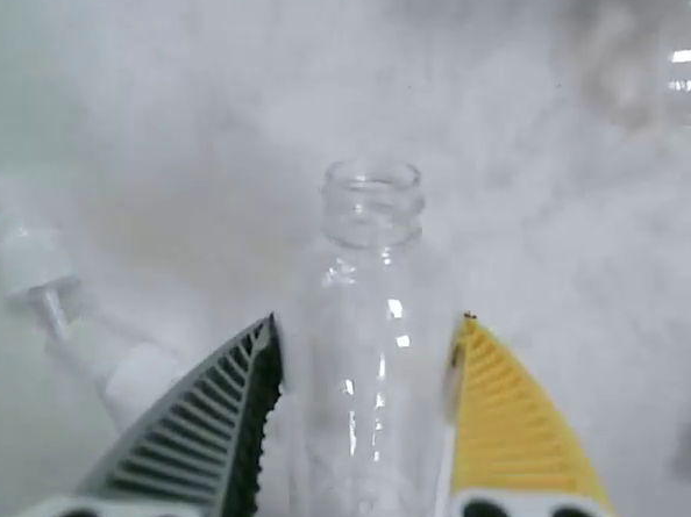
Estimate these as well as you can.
As seen in the photo, which lies farther from the camera: the spot at [61, 7] or the spot at [196, 458]? Format: JSON
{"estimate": "spot at [61, 7]"}

How far would I have to move to get from the spot at [440, 47] to the spot at [431, 174] in a straight line (centimeters)? A rough figure will do. Format: JSON
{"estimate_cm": 4}

Give me the depth of the spot at [431, 174]. (Unit: centimeters) A rough figure will do. Format: JSON
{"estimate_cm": 17}

Tell me if the spot at [11, 265] is farther away than the spot at [579, 464]. Format: JSON
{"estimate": true}

Find the depth of the spot at [484, 244]. (Unit: centimeters) A rough figure will do. Format: JSON
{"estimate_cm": 17}

What's the camera depth reading for the spot at [440, 47] (centimeters)? A rough figure will do. Format: JSON
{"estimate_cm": 16}

